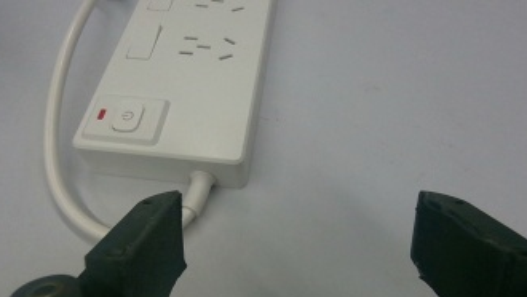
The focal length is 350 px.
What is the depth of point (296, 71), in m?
0.23
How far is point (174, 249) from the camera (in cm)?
9.0
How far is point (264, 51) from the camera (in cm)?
20.5
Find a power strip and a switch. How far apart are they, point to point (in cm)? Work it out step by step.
Power strip: pixel (166, 126), depth: about 17.2 cm
Switch: pixel (128, 114), depth: about 17.2 cm
Difference across the image: about 2.1 cm
Depth difference = 17.2 - 17.2 = 0.0 cm
Distance = sqrt(difference across the image^2 + depth difference^2) = sqrt(2.1^2 + 0.0^2) = 2.1 cm
